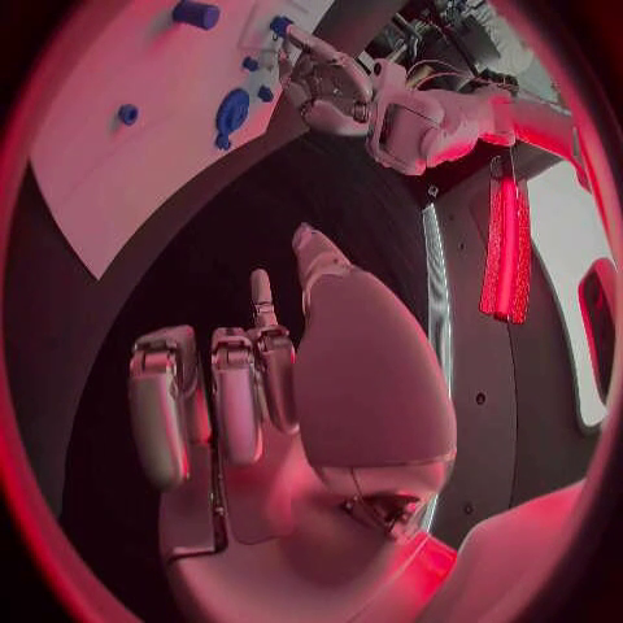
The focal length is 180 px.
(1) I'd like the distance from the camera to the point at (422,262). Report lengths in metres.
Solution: It's about 1.536 metres away.
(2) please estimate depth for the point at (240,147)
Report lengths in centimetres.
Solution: The point at (240,147) sits about 29.0 centimetres away.
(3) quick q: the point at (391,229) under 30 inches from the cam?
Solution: no
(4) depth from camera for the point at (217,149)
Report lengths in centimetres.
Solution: Its depth is about 22.1 centimetres.
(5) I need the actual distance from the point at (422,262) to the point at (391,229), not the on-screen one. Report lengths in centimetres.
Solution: 53.0 centimetres
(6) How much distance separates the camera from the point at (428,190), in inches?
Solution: About 80.8 inches from the camera.
